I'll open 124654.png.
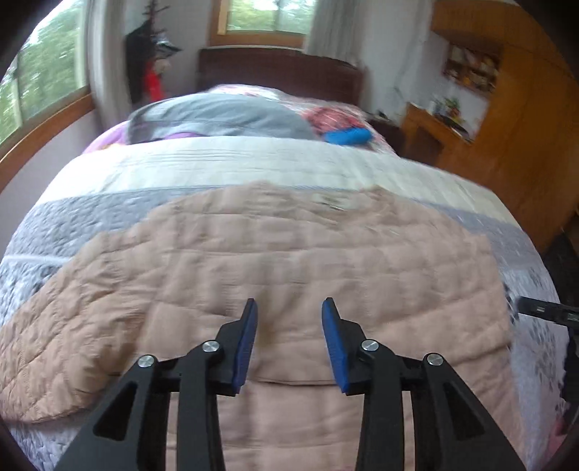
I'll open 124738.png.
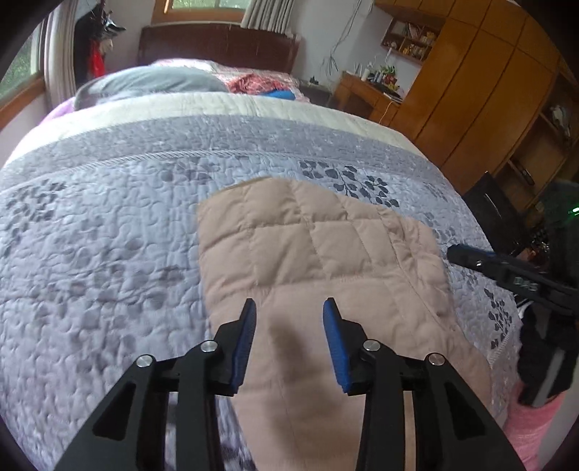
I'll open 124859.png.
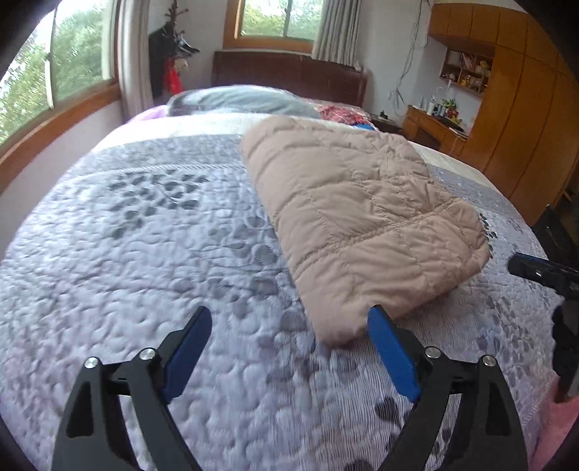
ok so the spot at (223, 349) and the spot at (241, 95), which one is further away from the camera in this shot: spot at (241, 95)
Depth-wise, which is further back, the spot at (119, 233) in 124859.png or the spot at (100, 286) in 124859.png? spot at (119, 233) in 124859.png
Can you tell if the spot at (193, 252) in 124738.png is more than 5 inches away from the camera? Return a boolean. True
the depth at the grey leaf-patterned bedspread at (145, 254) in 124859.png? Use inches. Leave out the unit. 7.8
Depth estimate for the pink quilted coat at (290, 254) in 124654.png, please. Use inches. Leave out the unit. 8.9
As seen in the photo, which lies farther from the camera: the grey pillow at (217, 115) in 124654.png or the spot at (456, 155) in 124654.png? spot at (456, 155) in 124654.png
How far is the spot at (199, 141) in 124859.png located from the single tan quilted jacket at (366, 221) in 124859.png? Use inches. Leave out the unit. 14.4
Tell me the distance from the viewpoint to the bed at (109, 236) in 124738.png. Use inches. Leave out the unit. 7.8
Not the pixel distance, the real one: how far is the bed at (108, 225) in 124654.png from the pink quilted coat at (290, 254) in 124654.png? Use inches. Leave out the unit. 10.2
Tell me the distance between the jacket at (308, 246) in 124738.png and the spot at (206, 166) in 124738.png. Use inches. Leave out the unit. 8.4
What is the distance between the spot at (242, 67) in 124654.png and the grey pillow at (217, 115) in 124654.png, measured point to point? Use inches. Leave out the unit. 69.1
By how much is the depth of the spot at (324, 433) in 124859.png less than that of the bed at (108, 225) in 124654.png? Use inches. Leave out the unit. 4.6
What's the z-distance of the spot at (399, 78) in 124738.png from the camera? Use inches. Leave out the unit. 79.6
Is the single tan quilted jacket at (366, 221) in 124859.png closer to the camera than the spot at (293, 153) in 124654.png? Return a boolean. True
